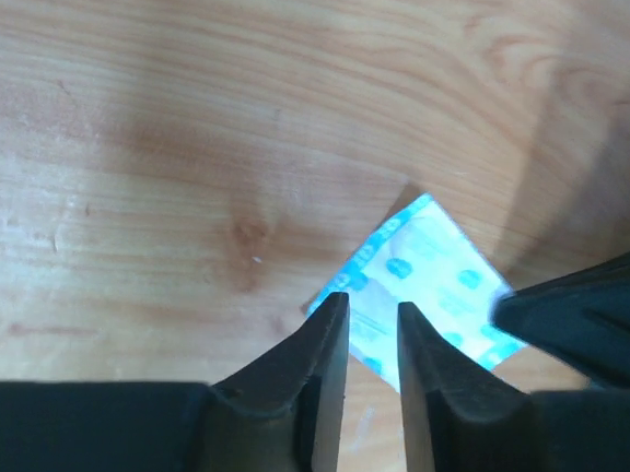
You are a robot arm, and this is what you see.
From where the picture was taken, the spot at pixel 66,251 is about 14.2 cm away.
The distance from the camera to the spot at pixel 509,196 comes out to 19.2 cm.
The scene depth at the spot at pixel 6,82 is 12.7 cm.
